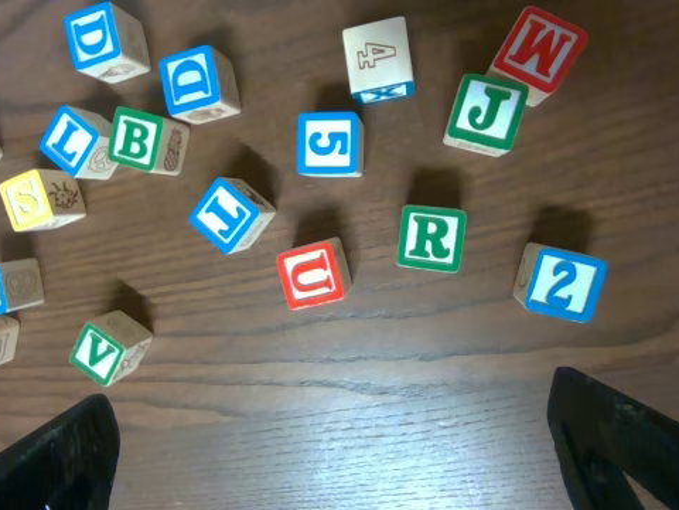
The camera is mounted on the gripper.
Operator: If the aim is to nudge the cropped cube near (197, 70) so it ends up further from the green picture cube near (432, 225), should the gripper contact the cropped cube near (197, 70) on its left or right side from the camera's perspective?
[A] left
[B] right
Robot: [B] right
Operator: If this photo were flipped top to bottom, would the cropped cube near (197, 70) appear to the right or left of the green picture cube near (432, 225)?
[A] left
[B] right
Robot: [A] left
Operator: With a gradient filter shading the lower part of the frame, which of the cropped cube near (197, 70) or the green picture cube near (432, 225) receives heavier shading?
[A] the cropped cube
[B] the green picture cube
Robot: [B] the green picture cube
